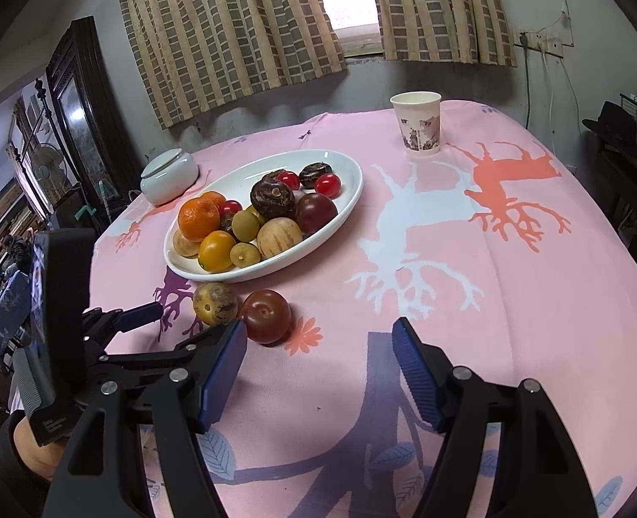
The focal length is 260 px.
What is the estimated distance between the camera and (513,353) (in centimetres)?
12.5

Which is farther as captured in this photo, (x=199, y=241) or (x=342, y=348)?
(x=199, y=241)

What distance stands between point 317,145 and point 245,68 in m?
0.664

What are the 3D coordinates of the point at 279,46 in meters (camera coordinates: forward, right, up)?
(0.682, -0.139, 0.747)

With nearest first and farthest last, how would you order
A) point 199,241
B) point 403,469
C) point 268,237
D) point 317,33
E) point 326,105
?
point 403,469
point 268,237
point 199,241
point 317,33
point 326,105

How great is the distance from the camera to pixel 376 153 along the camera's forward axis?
0.360m

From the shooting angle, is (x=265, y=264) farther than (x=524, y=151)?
No

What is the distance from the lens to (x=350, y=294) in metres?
0.205

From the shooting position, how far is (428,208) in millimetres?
244

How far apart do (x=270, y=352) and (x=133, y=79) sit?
157.2cm

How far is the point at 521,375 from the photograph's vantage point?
0.113m

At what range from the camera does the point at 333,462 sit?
118 millimetres

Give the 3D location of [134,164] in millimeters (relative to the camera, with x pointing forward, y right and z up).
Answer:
(1196, -1104, 559)

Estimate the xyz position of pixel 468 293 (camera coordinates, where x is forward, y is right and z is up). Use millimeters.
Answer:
(169, 111, -26)

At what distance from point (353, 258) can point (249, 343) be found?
0.380 feet

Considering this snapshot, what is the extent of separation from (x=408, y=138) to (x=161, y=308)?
370 millimetres

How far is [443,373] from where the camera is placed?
7.6cm

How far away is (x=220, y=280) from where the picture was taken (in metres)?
0.209

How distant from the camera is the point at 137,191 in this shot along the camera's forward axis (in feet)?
3.693

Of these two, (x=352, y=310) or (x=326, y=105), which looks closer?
(x=352, y=310)

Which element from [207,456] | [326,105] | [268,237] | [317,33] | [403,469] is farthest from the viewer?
[326,105]

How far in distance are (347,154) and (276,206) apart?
20.4cm

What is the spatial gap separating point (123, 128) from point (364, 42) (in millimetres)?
1375
